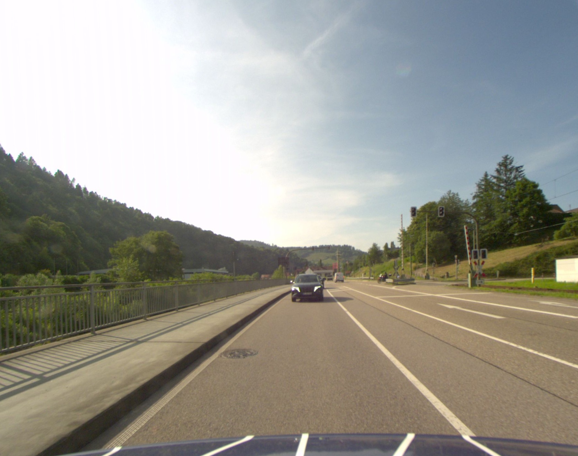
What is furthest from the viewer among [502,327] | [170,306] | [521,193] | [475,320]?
[521,193]

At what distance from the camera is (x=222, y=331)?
27.6 feet

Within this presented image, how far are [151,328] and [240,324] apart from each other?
2529 mm

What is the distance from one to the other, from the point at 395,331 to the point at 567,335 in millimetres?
4026

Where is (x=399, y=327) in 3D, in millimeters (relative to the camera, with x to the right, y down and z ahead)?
(3357, 3040, 9031)

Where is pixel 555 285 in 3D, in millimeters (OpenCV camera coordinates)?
(22351, 4774, 24632)

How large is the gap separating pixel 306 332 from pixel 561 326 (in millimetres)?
7100

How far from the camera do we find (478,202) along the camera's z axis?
7540cm

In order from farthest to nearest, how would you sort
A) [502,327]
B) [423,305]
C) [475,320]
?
1. [423,305]
2. [475,320]
3. [502,327]

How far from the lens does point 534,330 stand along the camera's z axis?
7576 millimetres

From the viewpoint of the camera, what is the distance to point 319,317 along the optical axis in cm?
1211

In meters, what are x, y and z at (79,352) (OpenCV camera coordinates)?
(-4.30, 2.56, 6.31)

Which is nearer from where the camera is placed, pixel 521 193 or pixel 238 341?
pixel 238 341

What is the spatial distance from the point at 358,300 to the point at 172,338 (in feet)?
45.2

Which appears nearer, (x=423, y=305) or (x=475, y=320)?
(x=475, y=320)

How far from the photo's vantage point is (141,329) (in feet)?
28.8

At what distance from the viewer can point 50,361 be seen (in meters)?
5.63

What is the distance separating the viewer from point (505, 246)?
67.3m

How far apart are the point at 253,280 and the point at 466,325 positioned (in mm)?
20558

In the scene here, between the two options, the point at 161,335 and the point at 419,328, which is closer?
the point at 161,335

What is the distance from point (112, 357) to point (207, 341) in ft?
6.40

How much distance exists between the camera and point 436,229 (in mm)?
77878

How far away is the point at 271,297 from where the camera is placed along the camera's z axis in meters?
20.6
